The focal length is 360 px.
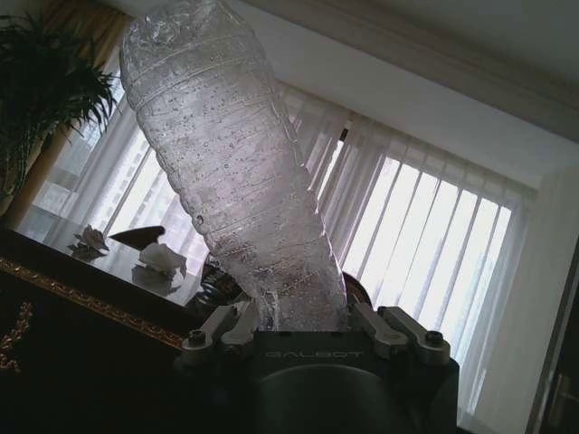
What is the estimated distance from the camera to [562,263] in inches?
74.01

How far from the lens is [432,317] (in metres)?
2.628

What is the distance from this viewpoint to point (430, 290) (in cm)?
266.3

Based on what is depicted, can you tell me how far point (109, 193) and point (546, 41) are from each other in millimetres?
2832

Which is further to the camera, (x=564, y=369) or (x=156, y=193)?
(x=156, y=193)

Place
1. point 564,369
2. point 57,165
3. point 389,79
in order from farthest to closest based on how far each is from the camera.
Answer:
point 57,165 > point 389,79 > point 564,369

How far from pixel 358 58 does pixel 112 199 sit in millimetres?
1966

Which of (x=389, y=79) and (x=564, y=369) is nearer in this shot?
(x=564, y=369)

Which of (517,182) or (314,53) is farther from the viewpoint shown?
(517,182)

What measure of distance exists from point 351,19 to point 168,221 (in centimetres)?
179.9

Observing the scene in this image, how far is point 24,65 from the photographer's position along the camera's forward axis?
1.895 metres

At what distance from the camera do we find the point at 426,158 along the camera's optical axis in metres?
2.854

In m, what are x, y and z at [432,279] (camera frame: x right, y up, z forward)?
(1.121, -0.462, 2.678)

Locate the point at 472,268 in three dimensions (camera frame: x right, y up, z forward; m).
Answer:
(1.448, -0.386, 2.718)

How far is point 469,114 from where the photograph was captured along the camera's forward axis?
211.0 cm

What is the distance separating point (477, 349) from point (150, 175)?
2.788 m

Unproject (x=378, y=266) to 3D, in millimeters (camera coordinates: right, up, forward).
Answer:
(706, -357, 2682)

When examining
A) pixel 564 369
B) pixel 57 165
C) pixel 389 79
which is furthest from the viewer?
pixel 57 165

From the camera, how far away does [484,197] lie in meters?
2.831

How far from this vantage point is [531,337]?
187.5 cm

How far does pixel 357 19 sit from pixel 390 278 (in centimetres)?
176.3

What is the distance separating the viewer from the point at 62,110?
80.37 inches

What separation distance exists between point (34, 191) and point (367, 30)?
2490 mm
